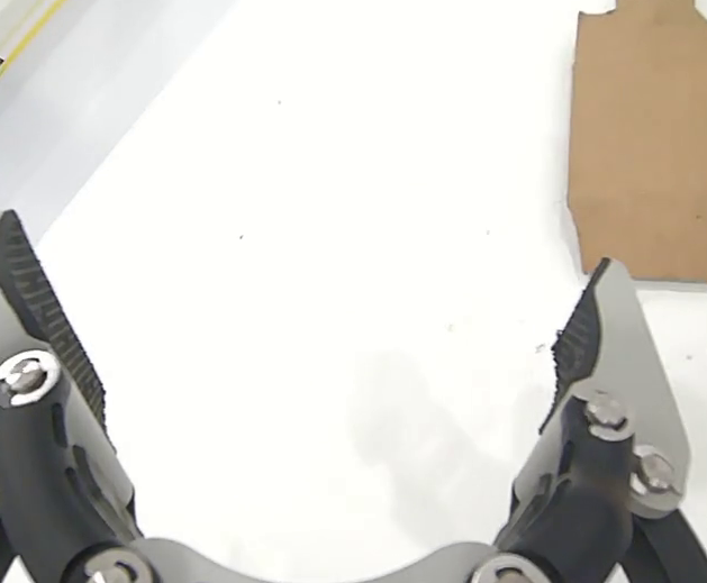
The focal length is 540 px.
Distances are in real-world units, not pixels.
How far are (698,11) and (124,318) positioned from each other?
0.38m

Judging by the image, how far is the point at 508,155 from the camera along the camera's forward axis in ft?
0.95

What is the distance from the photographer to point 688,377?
0.22 m

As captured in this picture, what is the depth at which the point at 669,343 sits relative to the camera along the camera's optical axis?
0.745ft

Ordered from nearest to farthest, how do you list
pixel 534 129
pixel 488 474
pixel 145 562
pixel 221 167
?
pixel 145 562 → pixel 488 474 → pixel 534 129 → pixel 221 167

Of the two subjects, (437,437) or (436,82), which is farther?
(436,82)

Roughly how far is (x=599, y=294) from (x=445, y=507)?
5.97 inches

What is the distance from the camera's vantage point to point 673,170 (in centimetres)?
23.6

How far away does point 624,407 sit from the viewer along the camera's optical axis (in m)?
0.09

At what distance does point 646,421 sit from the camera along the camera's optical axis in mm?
95

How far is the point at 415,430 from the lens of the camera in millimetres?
254

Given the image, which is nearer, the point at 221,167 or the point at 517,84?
the point at 517,84

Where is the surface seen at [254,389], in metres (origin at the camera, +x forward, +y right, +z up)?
(0.294, -0.054, -0.053)

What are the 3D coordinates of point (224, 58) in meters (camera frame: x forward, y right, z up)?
(0.427, -0.107, 0.194)

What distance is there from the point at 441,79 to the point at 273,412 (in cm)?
22.1

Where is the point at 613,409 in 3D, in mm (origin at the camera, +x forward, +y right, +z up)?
(91, 41, -19)

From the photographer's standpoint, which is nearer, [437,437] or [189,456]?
[437,437]

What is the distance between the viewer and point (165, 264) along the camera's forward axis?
35.9 cm

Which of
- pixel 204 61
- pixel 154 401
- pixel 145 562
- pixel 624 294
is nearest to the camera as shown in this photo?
pixel 145 562

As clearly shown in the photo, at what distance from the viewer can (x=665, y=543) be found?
8.8 centimetres

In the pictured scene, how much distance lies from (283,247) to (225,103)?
0.15 meters

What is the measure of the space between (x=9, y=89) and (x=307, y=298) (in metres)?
2.34

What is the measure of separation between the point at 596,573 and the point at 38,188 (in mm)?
1886
